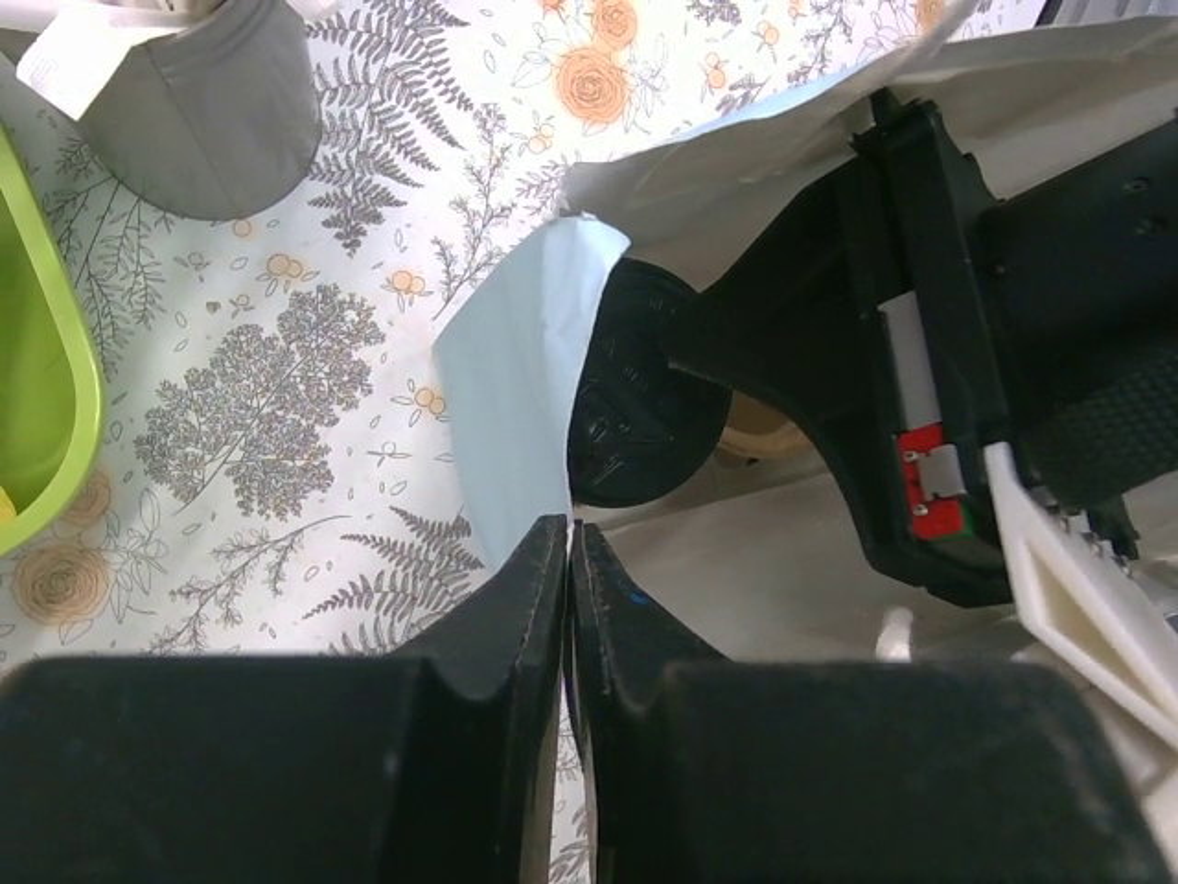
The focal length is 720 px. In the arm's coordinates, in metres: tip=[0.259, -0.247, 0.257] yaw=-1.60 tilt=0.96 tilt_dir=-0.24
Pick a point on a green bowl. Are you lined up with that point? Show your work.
Green bowl: at (50, 382)
Going straight down, the gripper lands at: (445, 505)
Error right in the picture ≈ -0.180 m
Error up in the picture ≈ 0.057 m
Picture right, in the arm's axes = (cos(yaw), sin(yaw)) = (cos(-1.60), sin(-1.60)) = (-0.029, -1.000)
Picture up, in the arm's axes = (-sin(yaw), cos(yaw)) = (1.000, -0.029)
Move = error right × picture right + error up × picture up = -0.180 × (-0.029, -1.000) + 0.057 × (1.000, -0.029) = (0.062, 0.178) m
New position = tip + move = (0.259, -0.247) + (0.062, 0.178) = (0.321, -0.069) m
Length of the move = √(0.062² + 0.178²) = 0.188 m
Lined up (within 0.02 m)? 0.188 ≥ 0.02, so no
